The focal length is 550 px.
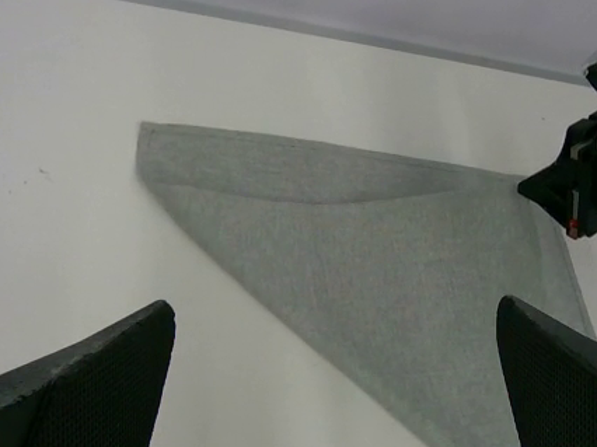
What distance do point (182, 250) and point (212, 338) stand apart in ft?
0.283

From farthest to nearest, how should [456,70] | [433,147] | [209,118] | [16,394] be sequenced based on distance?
[456,70], [433,147], [209,118], [16,394]

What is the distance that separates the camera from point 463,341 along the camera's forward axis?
0.553 m

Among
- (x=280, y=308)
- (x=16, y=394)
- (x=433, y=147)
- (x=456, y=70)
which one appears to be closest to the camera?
(x=16, y=394)

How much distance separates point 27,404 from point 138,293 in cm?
41.4

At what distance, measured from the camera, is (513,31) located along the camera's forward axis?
73.8 cm

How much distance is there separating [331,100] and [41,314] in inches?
14.96

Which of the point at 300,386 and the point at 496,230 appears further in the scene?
the point at 496,230

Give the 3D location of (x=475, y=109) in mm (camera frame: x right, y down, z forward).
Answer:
(233, -149, 711)

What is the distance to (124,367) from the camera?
0.116 m

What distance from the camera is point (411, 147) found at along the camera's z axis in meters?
0.649

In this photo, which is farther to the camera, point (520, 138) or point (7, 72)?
point (520, 138)

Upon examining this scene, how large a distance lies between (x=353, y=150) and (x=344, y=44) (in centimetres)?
16.0

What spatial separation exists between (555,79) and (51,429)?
2.857 feet

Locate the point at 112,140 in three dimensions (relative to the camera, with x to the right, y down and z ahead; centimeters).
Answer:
(-17.7, -7.9, 54.1)

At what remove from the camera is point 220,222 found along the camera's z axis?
53.5cm

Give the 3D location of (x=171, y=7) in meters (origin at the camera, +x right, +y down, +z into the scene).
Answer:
(-0.146, -0.250, 0.651)

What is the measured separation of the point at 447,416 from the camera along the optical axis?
0.513m

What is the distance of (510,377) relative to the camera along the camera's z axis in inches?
5.13

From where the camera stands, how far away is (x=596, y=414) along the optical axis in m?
0.086

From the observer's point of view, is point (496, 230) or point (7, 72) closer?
point (7, 72)

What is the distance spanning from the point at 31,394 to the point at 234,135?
0.512 m

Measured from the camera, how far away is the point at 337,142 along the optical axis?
62.0 centimetres
